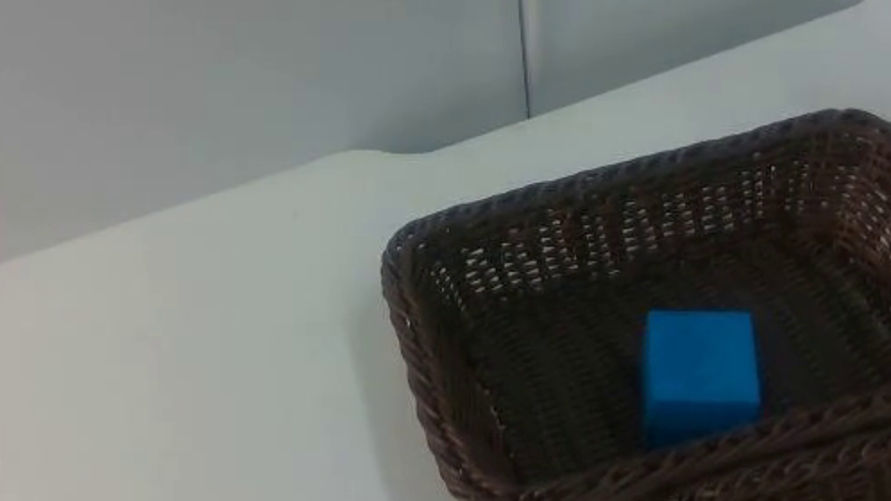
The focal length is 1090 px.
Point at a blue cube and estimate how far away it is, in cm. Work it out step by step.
Pixel: (700, 362)
Opposite edges: (644, 379), (757, 379)
Apparent span = 757 − 644 = 113 px
Physical span ≈ 5.1 cm
Distance = focal length × physical span ÷ apparent span = 1090 × 5.1 ÷ 113 = 49.2 cm
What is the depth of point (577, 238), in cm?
60.0
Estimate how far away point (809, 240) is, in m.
0.624
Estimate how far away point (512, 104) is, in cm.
76.6
